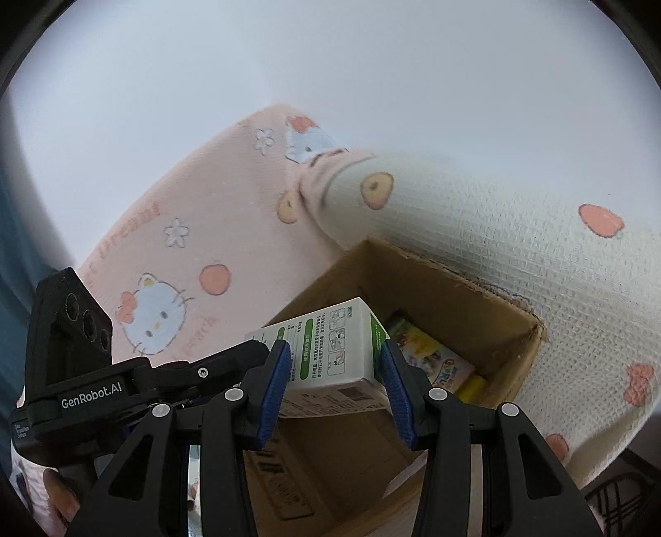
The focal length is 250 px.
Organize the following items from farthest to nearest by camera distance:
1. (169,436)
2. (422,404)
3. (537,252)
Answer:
(537,252) > (422,404) > (169,436)

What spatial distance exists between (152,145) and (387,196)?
0.52 metres

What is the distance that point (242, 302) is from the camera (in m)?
0.51

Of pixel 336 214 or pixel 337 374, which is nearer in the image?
pixel 337 374

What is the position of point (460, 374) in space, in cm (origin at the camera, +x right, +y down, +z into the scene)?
(17.7, 13.2, 29.4)

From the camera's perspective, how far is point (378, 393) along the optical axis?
0.352 ft

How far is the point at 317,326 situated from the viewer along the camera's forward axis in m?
0.13

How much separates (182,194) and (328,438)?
511 millimetres

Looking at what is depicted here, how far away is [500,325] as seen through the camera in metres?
0.20

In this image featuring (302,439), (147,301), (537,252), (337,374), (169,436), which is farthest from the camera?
(147,301)

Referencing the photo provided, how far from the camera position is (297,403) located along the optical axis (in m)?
0.13

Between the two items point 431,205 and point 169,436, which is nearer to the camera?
point 169,436

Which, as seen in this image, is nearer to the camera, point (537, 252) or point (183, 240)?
point (537, 252)

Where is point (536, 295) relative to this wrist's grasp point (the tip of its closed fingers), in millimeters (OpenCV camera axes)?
(185, -20, 45)

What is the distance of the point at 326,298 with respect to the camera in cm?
32.1

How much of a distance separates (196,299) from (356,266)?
349 millimetres

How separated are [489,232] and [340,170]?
0.26m

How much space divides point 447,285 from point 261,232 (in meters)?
0.38

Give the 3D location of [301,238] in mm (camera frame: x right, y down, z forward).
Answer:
(-58, -78, 520)

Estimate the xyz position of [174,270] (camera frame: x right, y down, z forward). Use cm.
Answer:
(-31.3, -1.2, 44.6)

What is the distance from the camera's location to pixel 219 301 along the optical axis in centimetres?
49.5

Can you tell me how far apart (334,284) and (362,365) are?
0.720 feet

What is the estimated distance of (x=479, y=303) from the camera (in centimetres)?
21.2

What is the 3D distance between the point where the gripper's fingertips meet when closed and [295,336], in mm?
22

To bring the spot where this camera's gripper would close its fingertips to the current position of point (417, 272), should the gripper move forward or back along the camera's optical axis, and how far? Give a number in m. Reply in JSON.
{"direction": "forward", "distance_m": 0.147}

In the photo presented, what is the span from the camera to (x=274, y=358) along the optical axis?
10.0cm

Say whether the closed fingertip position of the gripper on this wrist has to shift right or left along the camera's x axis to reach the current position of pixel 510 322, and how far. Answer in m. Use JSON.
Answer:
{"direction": "right", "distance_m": 0.163}
